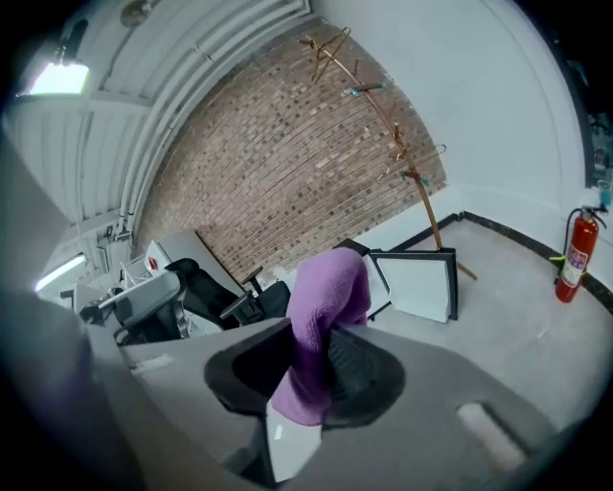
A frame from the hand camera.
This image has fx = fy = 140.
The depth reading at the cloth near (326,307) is 89 mm.
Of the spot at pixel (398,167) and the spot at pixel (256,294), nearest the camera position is the spot at pixel (398,167).
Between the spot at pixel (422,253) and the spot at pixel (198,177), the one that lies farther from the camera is the spot at pixel (198,177).
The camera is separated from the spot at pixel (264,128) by 1024 mm.
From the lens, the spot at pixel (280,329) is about 83 mm away.
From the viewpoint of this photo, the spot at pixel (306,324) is 88 mm away.
